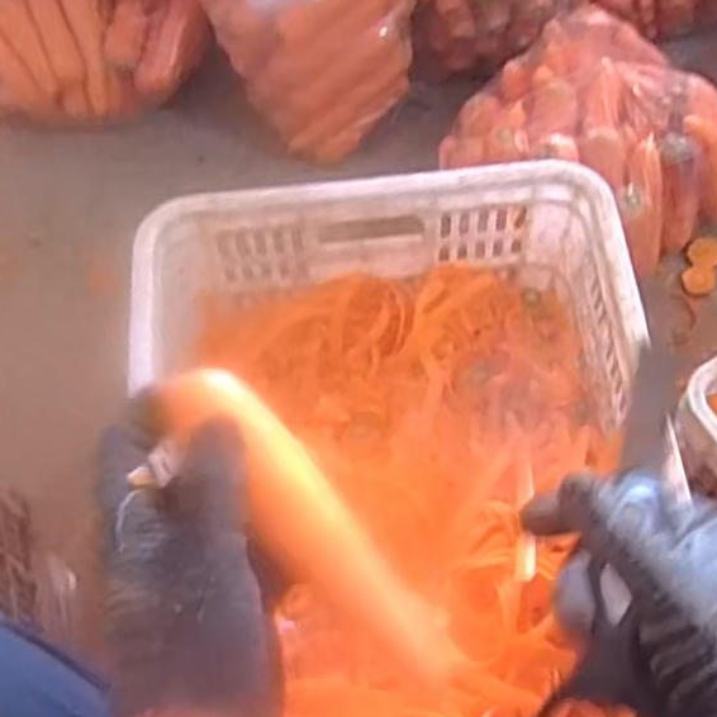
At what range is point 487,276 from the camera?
2.958 ft

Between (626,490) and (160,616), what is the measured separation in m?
0.208

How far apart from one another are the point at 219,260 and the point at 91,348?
359 mm

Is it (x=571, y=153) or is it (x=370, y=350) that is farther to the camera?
(x=571, y=153)

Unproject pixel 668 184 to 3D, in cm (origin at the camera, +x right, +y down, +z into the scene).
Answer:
(34.5, -19.0, 101.3)

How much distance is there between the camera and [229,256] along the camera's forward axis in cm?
86.6

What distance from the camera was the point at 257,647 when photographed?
0.331 metres

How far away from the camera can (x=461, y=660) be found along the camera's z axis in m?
0.649

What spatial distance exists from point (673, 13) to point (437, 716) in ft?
3.565

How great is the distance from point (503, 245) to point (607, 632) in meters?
0.574

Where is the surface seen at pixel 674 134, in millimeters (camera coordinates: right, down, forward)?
(345, -240, 1001)

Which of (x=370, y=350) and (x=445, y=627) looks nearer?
(x=445, y=627)

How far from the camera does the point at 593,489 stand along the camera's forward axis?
35.1 cm

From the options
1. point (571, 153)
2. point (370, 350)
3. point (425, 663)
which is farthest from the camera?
point (571, 153)

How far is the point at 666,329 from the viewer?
3.556 feet

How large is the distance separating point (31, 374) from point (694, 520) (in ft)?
3.046

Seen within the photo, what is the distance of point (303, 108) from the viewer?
114.7 centimetres

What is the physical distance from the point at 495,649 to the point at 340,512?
0.351 m

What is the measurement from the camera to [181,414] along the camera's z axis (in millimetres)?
376

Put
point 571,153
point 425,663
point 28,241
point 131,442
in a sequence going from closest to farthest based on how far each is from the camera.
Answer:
point 131,442
point 425,663
point 571,153
point 28,241

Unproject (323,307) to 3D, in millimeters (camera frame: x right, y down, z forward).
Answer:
(-35, -48, 884)

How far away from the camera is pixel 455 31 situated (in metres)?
1.225

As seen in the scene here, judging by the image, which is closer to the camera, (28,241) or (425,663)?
(425,663)
